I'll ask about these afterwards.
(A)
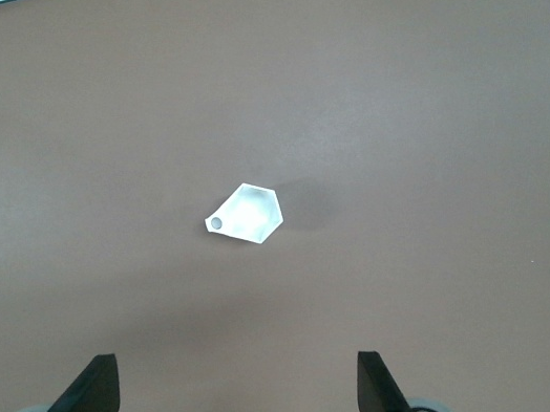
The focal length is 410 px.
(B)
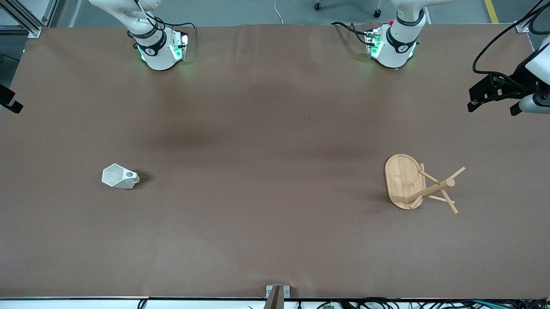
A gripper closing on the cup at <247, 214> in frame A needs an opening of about 9.9 cm.
